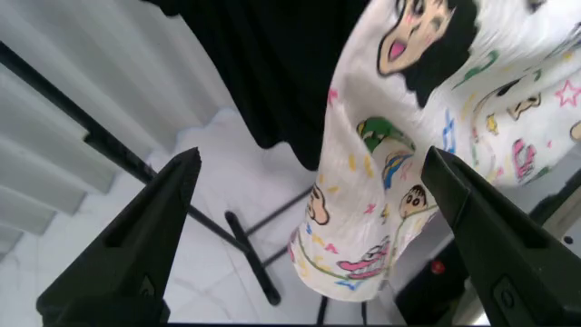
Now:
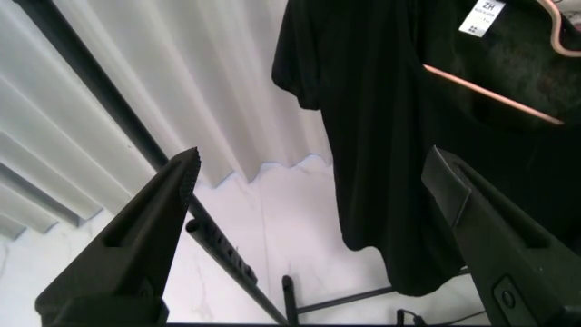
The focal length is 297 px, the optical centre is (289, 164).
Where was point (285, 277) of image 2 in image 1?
[227, 213]
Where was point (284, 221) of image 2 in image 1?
[212, 170]
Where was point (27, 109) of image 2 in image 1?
out of view
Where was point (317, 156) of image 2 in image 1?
[225, 108]
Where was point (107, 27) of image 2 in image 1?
out of view
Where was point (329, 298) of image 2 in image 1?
[269, 214]
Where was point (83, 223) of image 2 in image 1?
[2, 253]
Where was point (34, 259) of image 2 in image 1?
out of view
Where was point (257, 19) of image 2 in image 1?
out of view
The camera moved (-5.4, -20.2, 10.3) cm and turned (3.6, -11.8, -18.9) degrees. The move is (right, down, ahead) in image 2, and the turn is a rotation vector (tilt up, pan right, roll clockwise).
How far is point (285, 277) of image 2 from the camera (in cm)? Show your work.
Same point in image 1: (227, 213)
Lens distortion: small
With the camera's turn undone = (227, 213) rotated by (-3.6, 11.8, 18.9) degrees = (272, 218)
Disparity in y = 218 - 277 = -59 px
Pixels from centre = 218 - 164 = 54 px
Depth = (focal length · move down - pixels from centre · move ahead) / disparity = (297 · (-20.2) - 54 · 10.3) / (-59) = (-5999.4 - 556.2) / (-59) = -6555.6 / (-59) = 111.1 cm
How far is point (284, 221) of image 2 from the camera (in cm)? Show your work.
Same point in image 1: (212, 170)
Lens distortion: small
With the camera's turn undone = (212, 170) rotated by (-3.6, 11.8, 18.9) degrees = (273, 173)
Disparity in y = 173 - 221 = -48 px
Pixels from centre = 173 - 164 = 9 px
Depth = (focal length · move down - pixels from centre · move ahead) / disparity = (297 · (-20.2) - 9 · 10.3) / (-48) = (-5999.4 - 92.7) / (-48) = -6092.1 / (-48) = 126.9 cm
